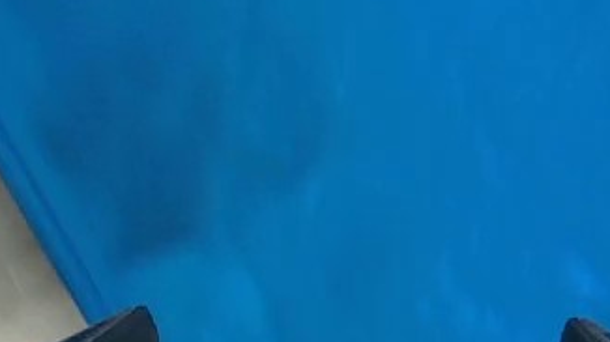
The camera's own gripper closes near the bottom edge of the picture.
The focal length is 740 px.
the blue cloth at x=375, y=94 distance from lens - 24 cm
